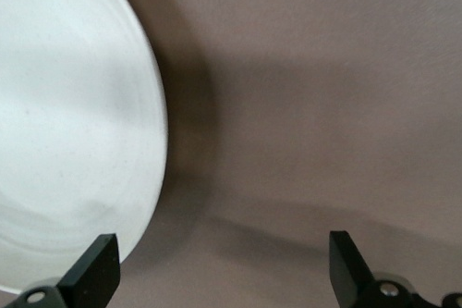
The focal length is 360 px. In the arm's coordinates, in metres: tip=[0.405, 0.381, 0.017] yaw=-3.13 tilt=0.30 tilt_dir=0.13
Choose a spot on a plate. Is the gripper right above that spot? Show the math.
Plate: pixel (42, 107)
Spot straight below the gripper: (237, 221)
Error right in the image ≈ -0.112 m
Error up in the image ≈ 0.056 m
Image right, in the arm's axes = (cos(yaw), sin(yaw)) = (cos(-3.13), sin(-3.13)) = (-1.000, -0.012)
Image up, in the arm's axes = (-sin(yaw), cos(yaw)) = (0.012, -1.000)
Move = error right × image right + error up × image up = -0.112 × (-1.000, -0.012) + 0.056 × (0.012, -1.000) = (0.113, -0.055) m
New position = tip + move = (0.405, 0.381) + (0.113, -0.055) = (0.518, 0.326) m
Distance to move = √(0.113² + (-0.055)²) = 0.126 m
Lined up (within 0.02 m)? 0.126 ≥ 0.02, so no
